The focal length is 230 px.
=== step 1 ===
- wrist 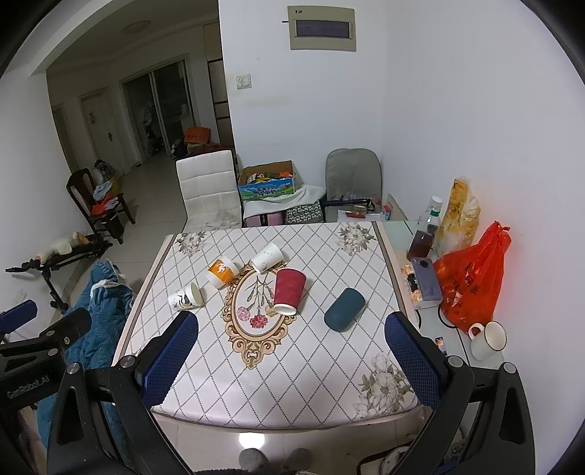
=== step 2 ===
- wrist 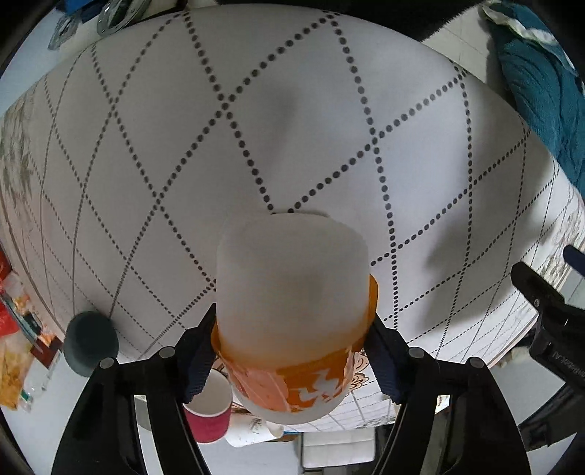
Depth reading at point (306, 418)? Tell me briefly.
About 8.9 centimetres.

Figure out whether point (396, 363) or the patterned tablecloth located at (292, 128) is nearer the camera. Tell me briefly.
Point (396, 363) is the nearer one.

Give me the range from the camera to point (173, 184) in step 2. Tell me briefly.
11.0 centimetres from the camera.

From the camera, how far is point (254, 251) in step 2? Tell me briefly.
Roughly 8.5 centimetres from the viewpoint.

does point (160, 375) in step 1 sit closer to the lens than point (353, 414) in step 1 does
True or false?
True

